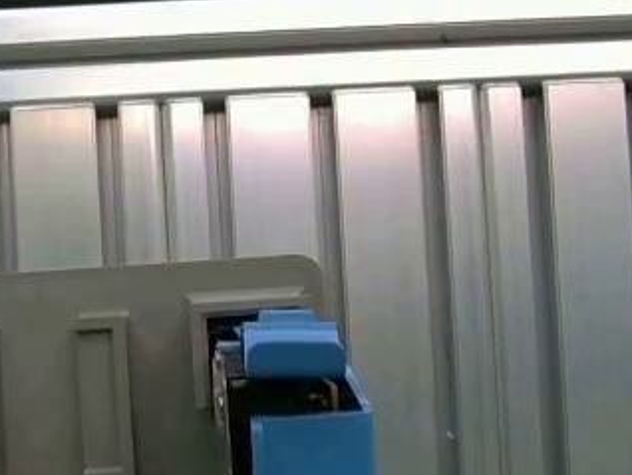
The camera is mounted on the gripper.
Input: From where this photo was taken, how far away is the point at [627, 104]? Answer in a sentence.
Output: It's roughly 31.3 cm from the lens.
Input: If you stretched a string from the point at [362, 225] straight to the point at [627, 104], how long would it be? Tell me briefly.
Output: approx 11.2 cm
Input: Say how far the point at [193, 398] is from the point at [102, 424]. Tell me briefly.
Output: 3.3 cm
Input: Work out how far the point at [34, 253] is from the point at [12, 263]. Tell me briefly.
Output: Best guess: 0.9 cm.
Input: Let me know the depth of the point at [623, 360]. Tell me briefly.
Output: Approximately 30.3 cm.
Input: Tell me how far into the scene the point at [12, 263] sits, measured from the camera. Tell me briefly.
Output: Roughly 27.7 cm.
